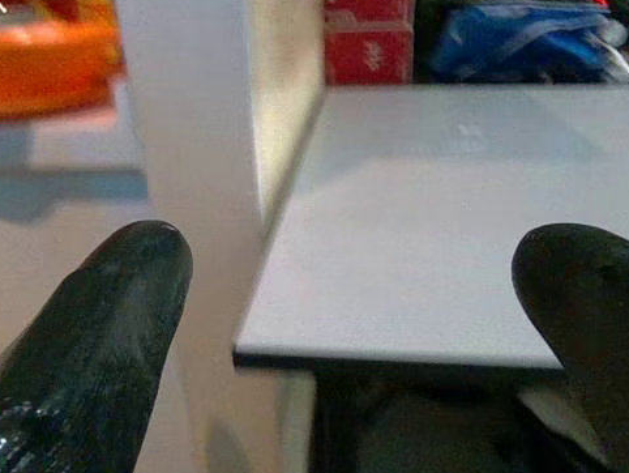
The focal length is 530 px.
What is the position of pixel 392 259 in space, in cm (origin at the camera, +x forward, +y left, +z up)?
(32.6, -4.8, -1.4)

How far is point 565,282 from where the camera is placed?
0.09m

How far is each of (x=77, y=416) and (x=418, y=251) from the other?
288 millimetres

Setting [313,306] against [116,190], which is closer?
[313,306]

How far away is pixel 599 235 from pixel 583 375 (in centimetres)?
2.3

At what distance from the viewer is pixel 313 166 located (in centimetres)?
49.9

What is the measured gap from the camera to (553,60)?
2.826ft

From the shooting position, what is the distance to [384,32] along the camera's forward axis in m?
0.84

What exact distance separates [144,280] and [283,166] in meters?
0.40

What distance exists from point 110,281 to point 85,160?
33.6 cm

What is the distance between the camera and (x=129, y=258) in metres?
0.08

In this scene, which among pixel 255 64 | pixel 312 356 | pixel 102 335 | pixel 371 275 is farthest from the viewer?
pixel 255 64

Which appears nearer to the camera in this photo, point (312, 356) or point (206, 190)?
point (312, 356)

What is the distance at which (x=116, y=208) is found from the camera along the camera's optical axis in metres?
0.40

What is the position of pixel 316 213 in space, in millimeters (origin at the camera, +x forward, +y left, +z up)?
(395, -1, 17)

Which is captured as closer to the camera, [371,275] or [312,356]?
[312,356]

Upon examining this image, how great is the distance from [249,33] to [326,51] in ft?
1.82

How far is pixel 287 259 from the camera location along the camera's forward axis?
1.102 ft

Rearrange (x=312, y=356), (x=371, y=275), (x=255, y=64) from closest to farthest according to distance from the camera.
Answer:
1. (x=312, y=356)
2. (x=371, y=275)
3. (x=255, y=64)

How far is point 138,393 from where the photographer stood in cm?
7.4

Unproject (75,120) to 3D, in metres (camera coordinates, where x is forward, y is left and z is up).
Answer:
(0.368, 0.169, 0.082)

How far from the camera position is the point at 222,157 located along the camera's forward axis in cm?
36.6

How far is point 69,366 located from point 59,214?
389mm
